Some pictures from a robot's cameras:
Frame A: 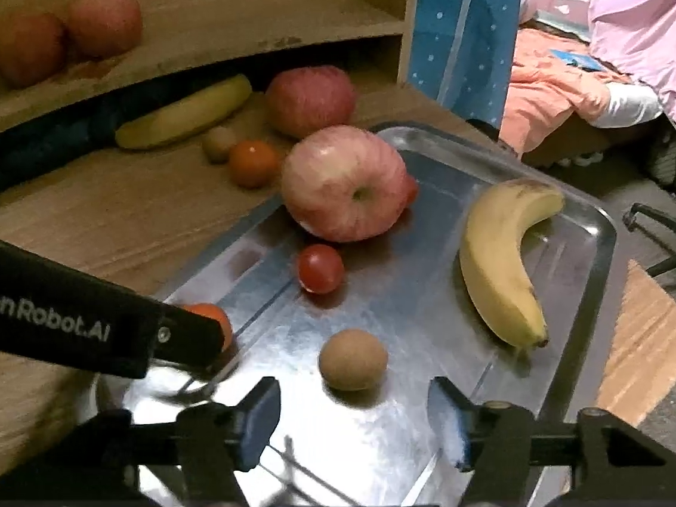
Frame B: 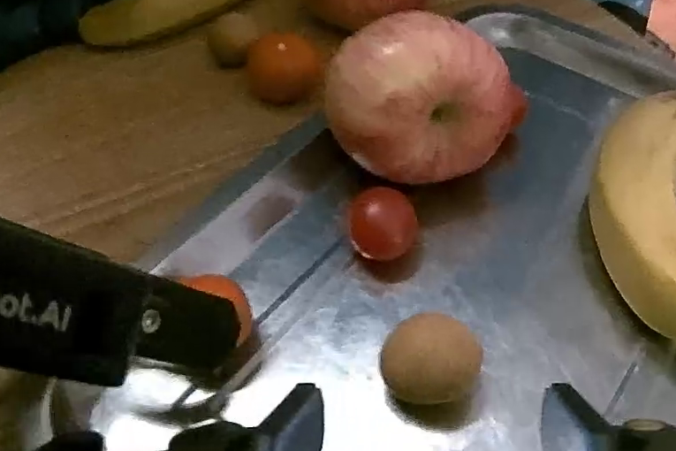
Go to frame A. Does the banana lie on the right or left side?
Right.
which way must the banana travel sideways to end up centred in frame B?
Left.
